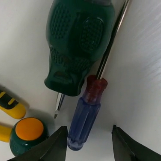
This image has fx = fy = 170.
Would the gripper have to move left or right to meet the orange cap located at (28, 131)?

Left.

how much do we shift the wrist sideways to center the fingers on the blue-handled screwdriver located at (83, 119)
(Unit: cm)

Left 0.4 centimetres.

